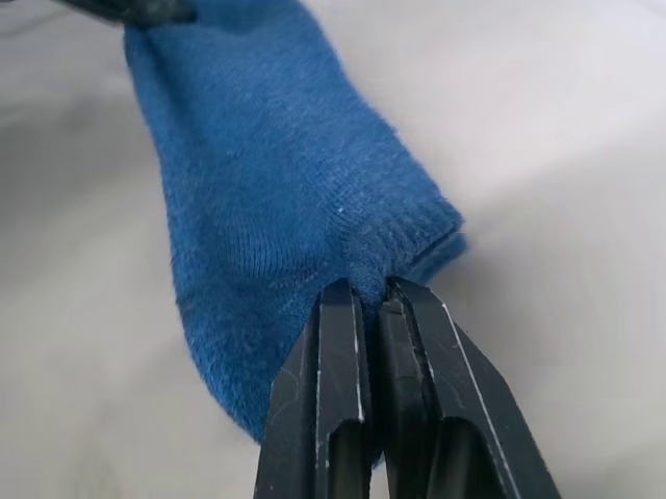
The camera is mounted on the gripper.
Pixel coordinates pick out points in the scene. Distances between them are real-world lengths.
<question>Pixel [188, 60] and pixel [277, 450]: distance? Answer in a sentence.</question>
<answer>The Euclidean distance from pixel [188, 60] to pixel [277, 450] measures 14.6 cm.</answer>
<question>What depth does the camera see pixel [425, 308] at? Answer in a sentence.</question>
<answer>The camera sees pixel [425, 308] at a depth of 7.5 cm.</answer>
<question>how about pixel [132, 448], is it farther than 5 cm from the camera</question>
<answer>Yes</answer>
